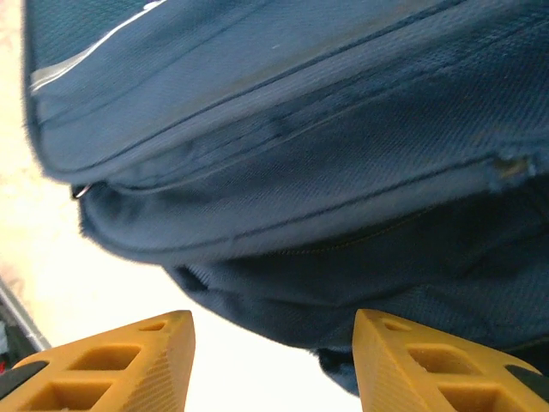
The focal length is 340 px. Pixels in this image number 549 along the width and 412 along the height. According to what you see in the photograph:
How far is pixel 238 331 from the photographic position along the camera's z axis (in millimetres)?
194

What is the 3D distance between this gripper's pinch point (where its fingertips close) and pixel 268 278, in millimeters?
19

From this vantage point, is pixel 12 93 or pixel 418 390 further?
pixel 12 93

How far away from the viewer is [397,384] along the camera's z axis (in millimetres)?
64

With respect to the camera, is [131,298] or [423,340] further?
[131,298]

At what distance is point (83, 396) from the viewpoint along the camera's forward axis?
2.38 inches

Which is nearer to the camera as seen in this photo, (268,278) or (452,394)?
(452,394)

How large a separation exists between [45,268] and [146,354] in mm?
343

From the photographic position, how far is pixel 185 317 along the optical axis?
0.09 meters

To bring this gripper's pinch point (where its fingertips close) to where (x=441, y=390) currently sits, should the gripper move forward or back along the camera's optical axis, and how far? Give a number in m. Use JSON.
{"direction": "back", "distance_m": 0.035}

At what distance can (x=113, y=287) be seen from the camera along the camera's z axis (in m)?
0.27

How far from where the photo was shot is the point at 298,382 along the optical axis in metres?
0.17

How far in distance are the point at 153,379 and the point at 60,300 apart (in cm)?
31.6

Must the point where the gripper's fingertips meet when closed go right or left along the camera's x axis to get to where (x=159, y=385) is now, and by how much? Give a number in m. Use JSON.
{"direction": "left", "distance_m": 0.025}

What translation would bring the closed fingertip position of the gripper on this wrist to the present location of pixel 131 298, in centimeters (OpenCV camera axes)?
(-11.1, 3.5, 15.9)

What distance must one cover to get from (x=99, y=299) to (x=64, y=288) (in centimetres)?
6.2

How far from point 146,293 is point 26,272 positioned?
0.21 metres

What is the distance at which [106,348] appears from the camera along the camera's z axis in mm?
72

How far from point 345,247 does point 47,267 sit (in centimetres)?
34.3

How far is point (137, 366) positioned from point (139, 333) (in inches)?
0.54

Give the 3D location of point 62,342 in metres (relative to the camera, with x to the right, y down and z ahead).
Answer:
(-0.206, 0.132, 0.319)

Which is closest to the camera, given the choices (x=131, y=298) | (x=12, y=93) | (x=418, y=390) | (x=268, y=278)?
(x=418, y=390)

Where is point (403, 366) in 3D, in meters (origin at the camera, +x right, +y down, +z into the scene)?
(0.024, 0.031, 0.063)

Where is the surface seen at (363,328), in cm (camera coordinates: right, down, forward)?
(2.2, 3.2, 8.6)

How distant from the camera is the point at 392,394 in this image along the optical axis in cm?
6.6

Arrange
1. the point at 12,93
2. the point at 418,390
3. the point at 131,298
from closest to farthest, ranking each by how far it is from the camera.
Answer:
the point at 418,390 → the point at 131,298 → the point at 12,93

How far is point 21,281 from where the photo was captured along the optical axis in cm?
37.1
